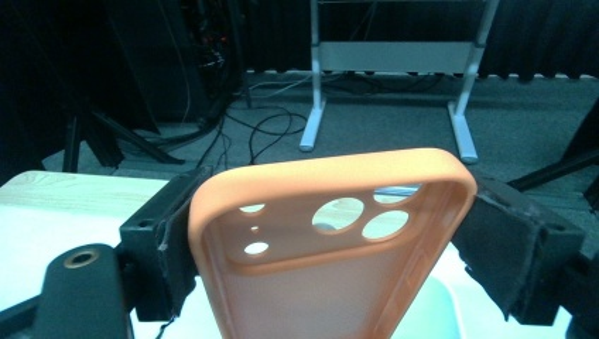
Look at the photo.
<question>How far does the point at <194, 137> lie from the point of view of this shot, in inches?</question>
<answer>64.8 in</answer>
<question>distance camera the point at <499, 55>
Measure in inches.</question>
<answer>70.7 in</answer>
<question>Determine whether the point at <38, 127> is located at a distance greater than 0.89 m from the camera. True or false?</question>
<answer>true</answer>
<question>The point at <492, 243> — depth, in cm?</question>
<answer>7.6 cm</answer>
